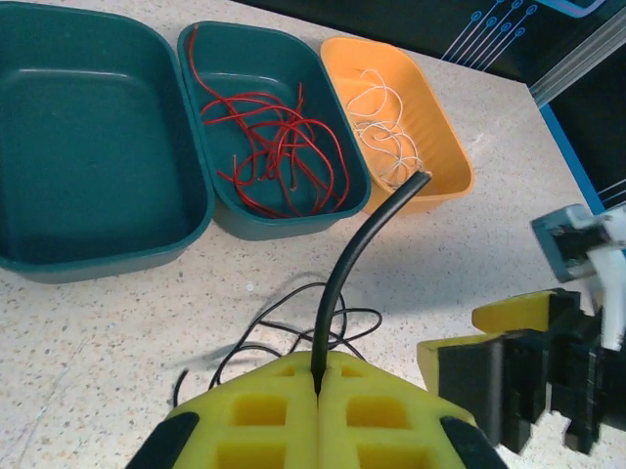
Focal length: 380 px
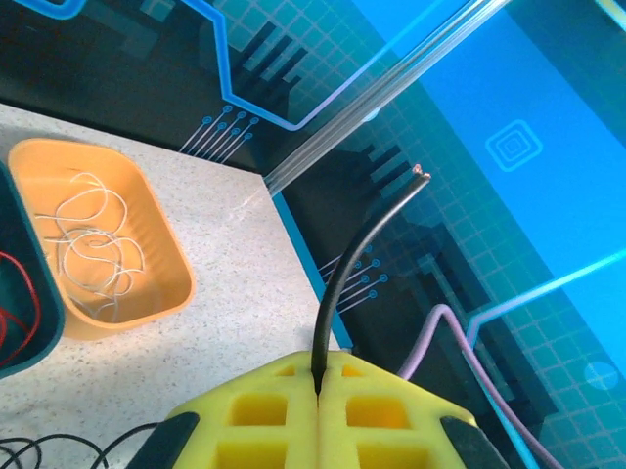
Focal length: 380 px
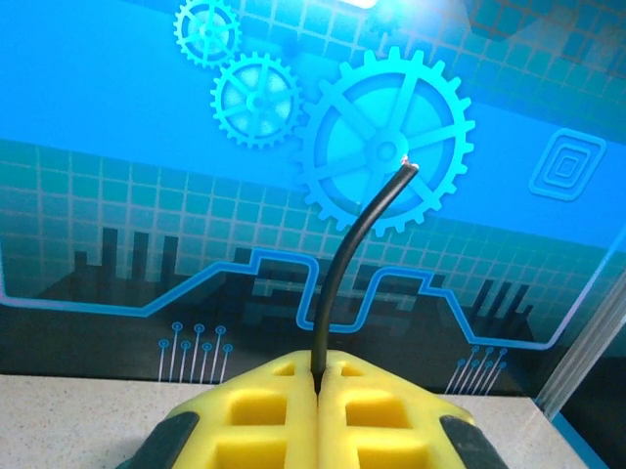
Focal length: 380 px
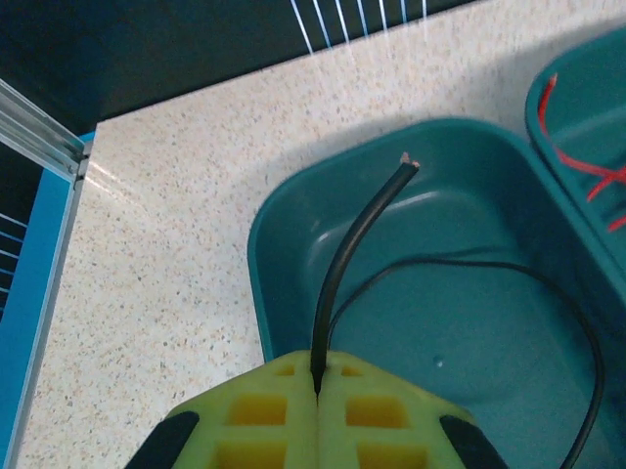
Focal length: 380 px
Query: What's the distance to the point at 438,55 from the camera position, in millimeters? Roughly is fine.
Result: Roughly 323 millimetres
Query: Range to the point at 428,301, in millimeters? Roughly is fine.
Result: Roughly 239 millimetres
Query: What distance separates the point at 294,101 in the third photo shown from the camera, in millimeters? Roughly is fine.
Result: Roughly 524 millimetres
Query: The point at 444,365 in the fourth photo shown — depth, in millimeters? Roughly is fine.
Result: Roughly 222 millimetres
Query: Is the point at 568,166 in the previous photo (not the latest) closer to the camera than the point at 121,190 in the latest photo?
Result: No
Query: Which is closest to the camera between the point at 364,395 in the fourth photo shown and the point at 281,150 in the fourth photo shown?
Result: The point at 364,395 in the fourth photo shown
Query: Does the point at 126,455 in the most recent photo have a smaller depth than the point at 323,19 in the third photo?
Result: Yes
